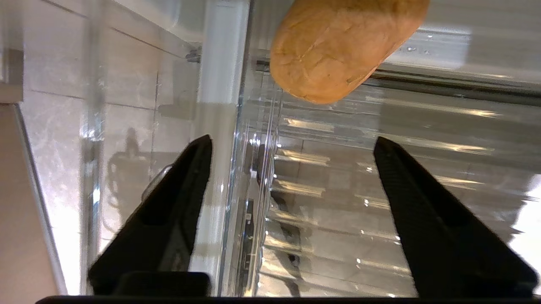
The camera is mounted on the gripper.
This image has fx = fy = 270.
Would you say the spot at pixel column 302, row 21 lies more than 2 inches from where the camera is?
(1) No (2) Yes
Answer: 2
